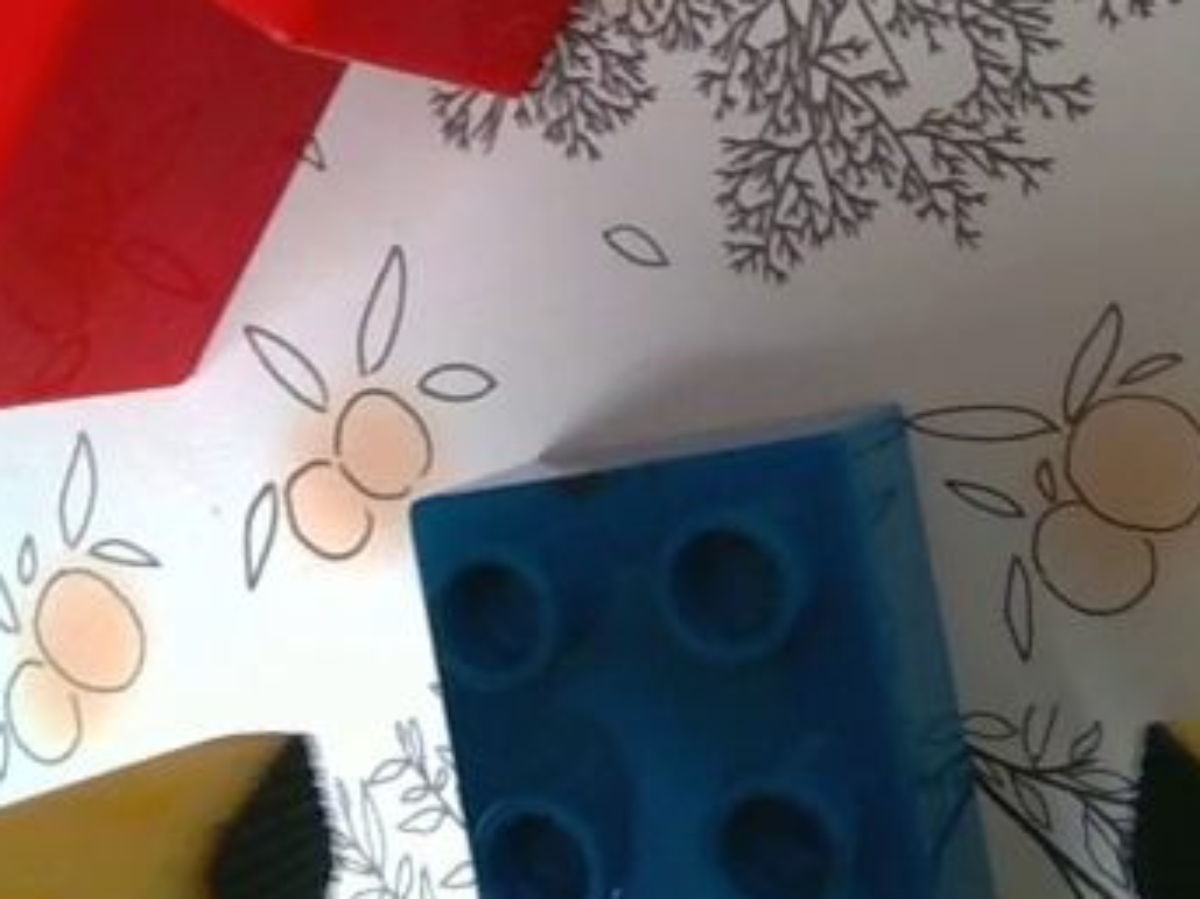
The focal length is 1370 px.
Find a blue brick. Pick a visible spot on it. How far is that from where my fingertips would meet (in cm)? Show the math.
Where the fingertips would meet: at (734, 792), depth ≈ 9.3 cm
Blue brick: at (708, 802), depth ≈ 8.5 cm
Forward = object depth - fingertip depth = 8.5 - 9.3 = -0.8 cm
Right of the fingertips ≈ -0.2 cm
Down from the fingertips ≈ -0.2 cm
Distance = √(forward² + right² + down²) = √((-0.8)² + (-0.2)² + (-0.2)²) = 0.8 cm
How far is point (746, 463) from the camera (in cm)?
8.6
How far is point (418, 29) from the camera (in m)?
0.093
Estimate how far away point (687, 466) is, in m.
0.087
